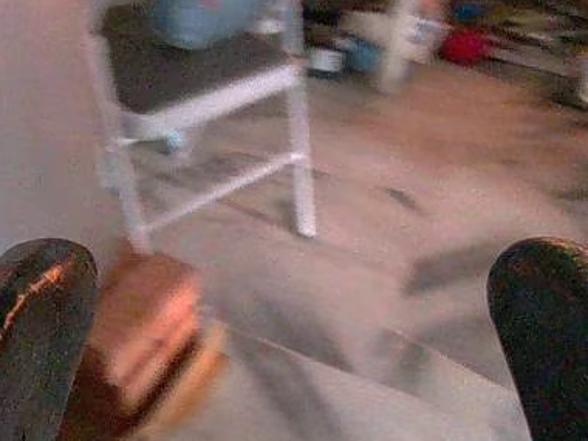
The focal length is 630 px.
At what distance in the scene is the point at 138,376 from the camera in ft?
2.779

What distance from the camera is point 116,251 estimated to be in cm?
87.7

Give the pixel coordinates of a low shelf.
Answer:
[551, 0]

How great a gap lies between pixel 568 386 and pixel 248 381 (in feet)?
3.132

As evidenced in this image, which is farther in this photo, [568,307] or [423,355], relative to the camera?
[423,355]

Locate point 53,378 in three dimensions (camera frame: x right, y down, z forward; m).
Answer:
(-0.032, 0.021, 0.080)

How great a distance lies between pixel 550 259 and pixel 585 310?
13 millimetres

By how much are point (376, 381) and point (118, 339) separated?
0.445m

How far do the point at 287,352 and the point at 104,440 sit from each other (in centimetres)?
33.4

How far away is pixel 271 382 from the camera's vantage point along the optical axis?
1.002m

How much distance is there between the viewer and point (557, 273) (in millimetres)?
90

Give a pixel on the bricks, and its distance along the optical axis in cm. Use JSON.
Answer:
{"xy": [140, 308], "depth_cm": 85.1}

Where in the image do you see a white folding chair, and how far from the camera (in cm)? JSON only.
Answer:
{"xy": [211, 67], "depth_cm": 101.3}

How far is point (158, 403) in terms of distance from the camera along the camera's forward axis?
35.37 inches

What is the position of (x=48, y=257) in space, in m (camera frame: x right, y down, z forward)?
(-0.035, 0.005, 0.086)

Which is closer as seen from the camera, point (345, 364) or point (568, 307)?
point (568, 307)

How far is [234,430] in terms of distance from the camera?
928mm

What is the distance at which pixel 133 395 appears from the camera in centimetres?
85.0

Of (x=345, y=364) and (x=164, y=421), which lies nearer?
(x=164, y=421)

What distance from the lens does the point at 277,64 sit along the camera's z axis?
42.02 inches
